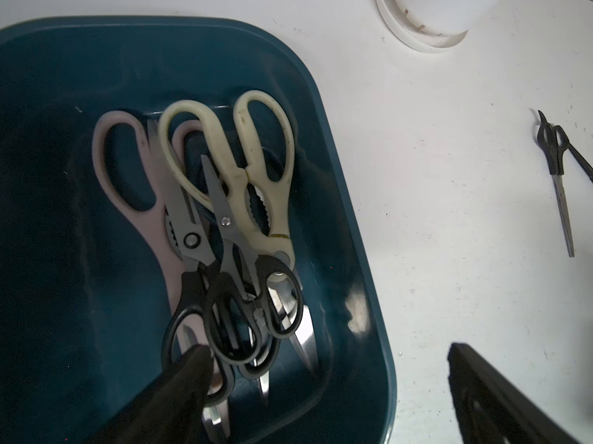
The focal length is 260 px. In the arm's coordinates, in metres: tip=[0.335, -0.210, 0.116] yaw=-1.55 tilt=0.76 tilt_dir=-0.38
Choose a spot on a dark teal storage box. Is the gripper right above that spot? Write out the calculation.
Dark teal storage box: pixel (68, 311)
Going straight down, the gripper lands at: (287, 314)
Error right in the picture ≈ -0.119 m
Error up in the picture ≈ 0.008 m
Picture right, in the arm's axes = (cos(yaw), sin(yaw)) = (cos(-1.55), sin(-1.55)) = (0.021, -1.000)
Picture up, in the arm's axes = (-sin(yaw), cos(yaw)) = (1.000, 0.021)
Move = error right × picture right + error up × picture up = -0.119 × (0.021, -1.000) + 0.008 × (1.000, 0.021) = (0.006, 0.119) m
New position = tip + move = (0.335, -0.210) + (0.006, 0.119) = (0.341, -0.091) m
Length of the move = √(0.006² + 0.119²) = 0.119 m
Lined up (within 0.02 m)? 0.119 ≥ 0.02, so no
